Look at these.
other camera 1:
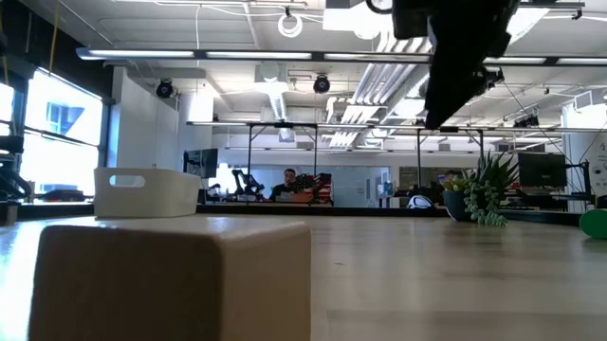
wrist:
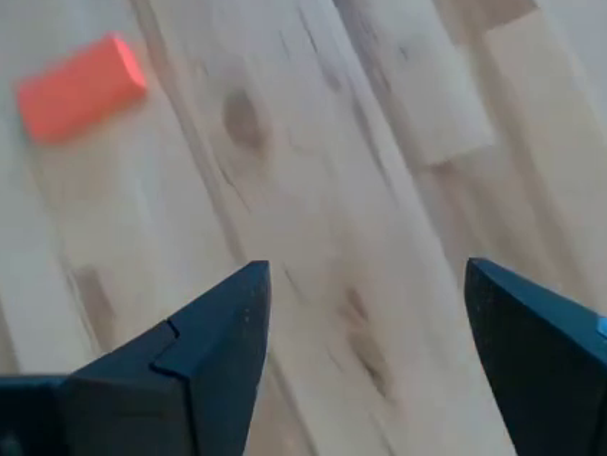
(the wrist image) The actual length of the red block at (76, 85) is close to 2.6 inches.
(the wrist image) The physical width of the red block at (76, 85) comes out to 1.4 inches.
